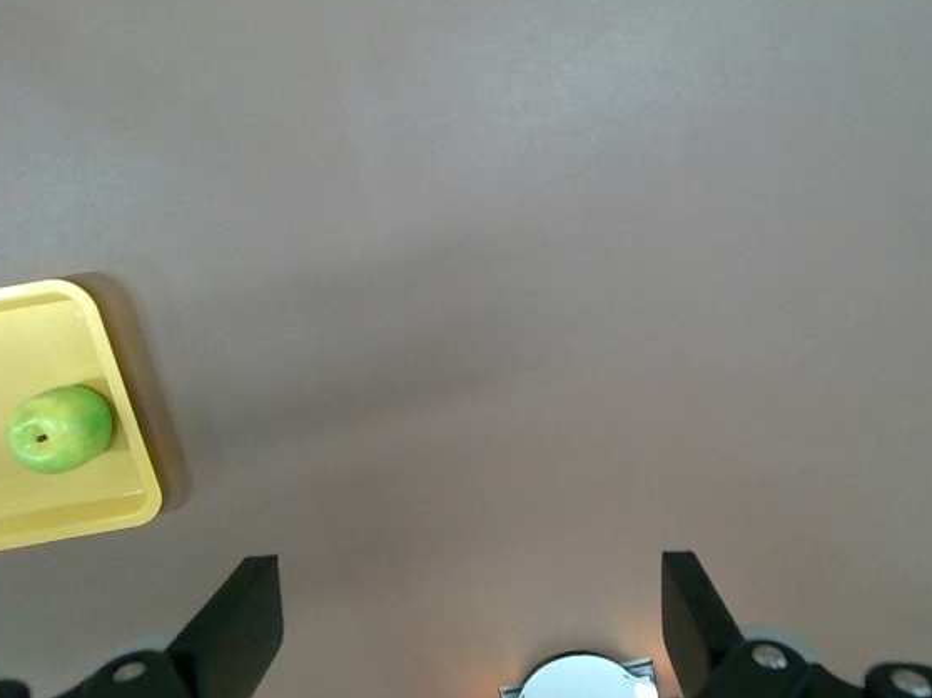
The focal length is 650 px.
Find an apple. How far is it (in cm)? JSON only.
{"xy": [60, 428], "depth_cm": 59.9}
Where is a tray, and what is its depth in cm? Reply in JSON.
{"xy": [52, 511], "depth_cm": 68.8}
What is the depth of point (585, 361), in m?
0.669
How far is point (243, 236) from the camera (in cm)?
62.4
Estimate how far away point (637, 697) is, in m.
0.743
